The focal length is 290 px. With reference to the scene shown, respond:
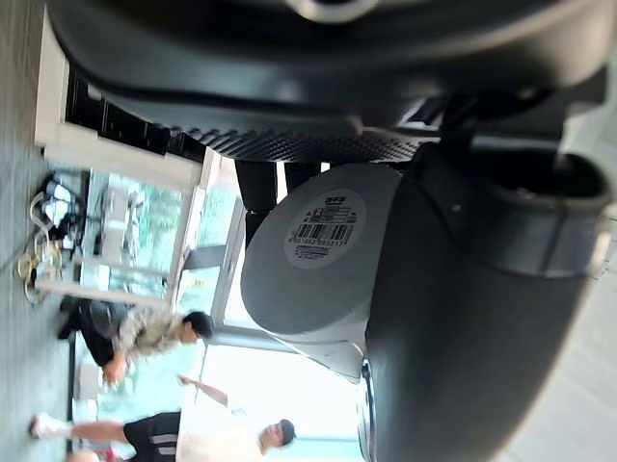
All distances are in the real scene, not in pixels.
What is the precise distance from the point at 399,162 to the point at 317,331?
67 millimetres

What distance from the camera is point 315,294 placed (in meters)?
0.080

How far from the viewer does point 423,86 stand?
4.4cm

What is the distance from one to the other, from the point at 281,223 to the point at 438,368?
6.8 cm

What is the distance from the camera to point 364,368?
0.081 meters

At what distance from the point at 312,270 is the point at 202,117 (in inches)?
1.86

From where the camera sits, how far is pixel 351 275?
0.075 metres

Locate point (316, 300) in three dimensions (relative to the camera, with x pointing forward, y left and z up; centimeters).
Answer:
(7.9, 0.2, -1.5)

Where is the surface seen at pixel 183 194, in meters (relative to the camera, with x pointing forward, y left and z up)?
(1.553, 0.754, 0.277)

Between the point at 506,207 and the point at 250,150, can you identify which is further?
the point at 250,150

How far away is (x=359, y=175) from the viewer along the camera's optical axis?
0.296 ft

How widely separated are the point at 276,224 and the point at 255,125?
50mm

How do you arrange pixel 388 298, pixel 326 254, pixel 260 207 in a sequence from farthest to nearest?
pixel 260 207 > pixel 326 254 > pixel 388 298

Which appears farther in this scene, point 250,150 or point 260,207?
point 260,207

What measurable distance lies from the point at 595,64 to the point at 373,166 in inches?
2.09

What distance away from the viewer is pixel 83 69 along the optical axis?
0.158 ft

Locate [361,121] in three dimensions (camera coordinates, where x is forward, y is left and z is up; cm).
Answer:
(5.1, -0.7, 2.2)

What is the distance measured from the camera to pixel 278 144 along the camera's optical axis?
86mm

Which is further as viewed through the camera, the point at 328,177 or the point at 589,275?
the point at 328,177

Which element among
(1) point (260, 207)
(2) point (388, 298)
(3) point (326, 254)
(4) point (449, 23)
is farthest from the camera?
(1) point (260, 207)

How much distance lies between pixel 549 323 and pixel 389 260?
2.7 centimetres

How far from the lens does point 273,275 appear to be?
9.3 cm

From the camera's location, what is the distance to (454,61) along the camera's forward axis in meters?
0.040
